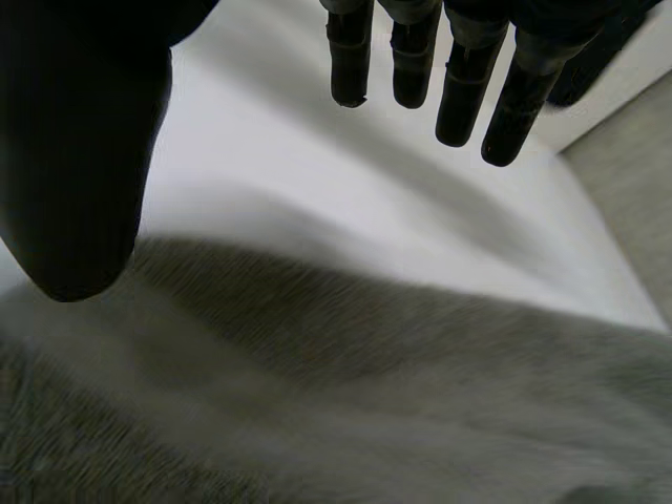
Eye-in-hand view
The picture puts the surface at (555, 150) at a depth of 84.9 cm.
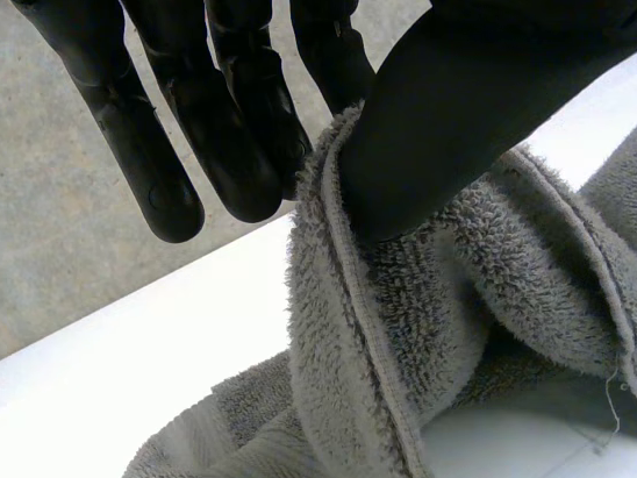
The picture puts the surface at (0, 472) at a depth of 37.5 cm.
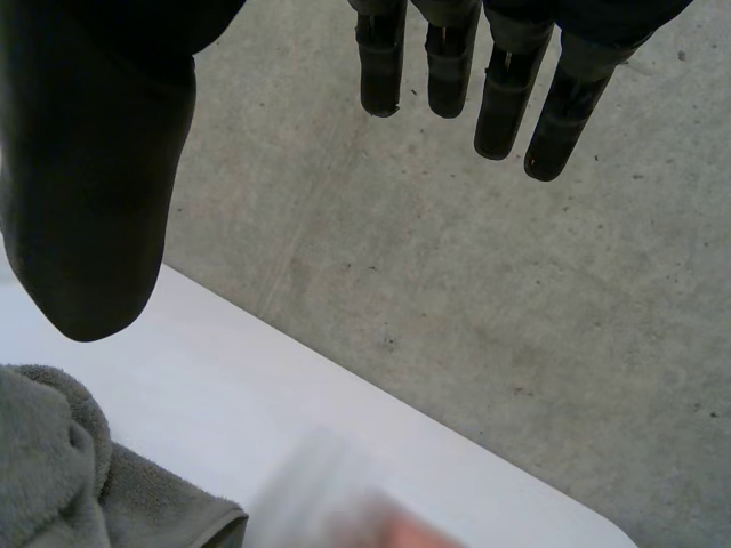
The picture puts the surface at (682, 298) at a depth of 59.3 cm.
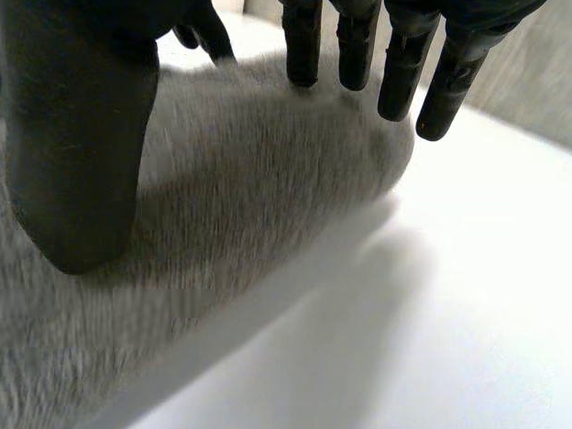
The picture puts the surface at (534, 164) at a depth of 42.3 cm.
